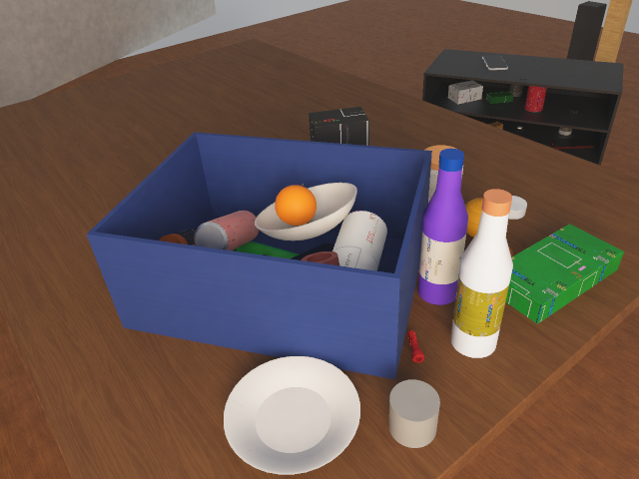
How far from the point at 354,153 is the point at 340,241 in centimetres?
18.3

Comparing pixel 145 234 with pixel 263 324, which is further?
pixel 145 234

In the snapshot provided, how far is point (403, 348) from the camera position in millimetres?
712

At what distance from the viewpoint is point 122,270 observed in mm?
696

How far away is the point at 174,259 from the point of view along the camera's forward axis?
654mm

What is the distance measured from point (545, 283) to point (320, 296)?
33.9 cm

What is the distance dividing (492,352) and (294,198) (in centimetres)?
34.8

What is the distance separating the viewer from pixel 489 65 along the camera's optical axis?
6.720 ft

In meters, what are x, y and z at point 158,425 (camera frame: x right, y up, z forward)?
(-0.195, -0.225, 0.638)

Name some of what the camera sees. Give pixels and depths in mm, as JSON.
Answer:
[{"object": "bolt", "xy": [415, 348], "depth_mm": 694}, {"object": "box", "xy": [559, 271], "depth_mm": 762}, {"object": "bottle", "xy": [483, 280], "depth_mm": 614}, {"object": "cylinder", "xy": [413, 413], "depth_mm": 573}]

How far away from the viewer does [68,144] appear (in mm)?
1288

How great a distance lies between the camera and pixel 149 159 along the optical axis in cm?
120.0

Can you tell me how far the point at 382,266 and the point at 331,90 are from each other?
2.551 feet

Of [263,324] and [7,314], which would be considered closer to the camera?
[263,324]

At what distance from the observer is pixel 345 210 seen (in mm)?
735

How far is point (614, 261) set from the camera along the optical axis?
78.8cm

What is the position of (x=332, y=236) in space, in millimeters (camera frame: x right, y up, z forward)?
(23, 6, 920)

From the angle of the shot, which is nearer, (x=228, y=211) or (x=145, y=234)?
(x=145, y=234)
